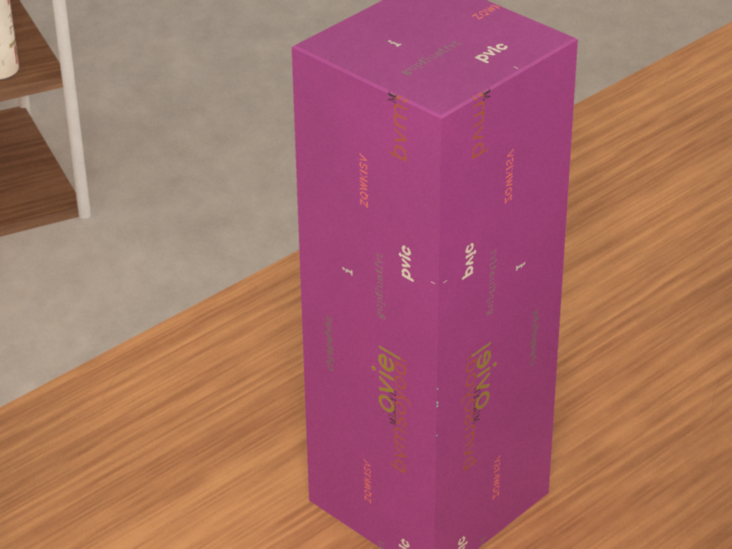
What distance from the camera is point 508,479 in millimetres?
716

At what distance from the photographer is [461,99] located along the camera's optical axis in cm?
59.3

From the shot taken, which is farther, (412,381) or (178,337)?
(178,337)

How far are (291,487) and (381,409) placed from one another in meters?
0.09

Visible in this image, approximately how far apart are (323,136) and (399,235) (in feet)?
0.14

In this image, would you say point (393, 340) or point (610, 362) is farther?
point (610, 362)

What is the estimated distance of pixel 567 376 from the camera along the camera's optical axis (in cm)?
80.6

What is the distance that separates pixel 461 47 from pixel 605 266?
0.27 m

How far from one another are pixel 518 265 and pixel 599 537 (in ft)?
0.43

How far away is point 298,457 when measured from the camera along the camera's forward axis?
76.6cm

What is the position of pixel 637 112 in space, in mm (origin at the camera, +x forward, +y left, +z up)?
(978, -141, 84)

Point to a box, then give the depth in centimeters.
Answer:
[432, 264], 62.1 centimeters

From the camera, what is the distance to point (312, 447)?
2.378ft

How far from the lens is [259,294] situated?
0.85 meters

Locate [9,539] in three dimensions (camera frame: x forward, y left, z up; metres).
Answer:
(0.729, 0.138, -0.103)

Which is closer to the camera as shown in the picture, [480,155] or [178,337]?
[480,155]

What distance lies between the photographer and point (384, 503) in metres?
0.71

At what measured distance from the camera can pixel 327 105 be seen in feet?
2.04
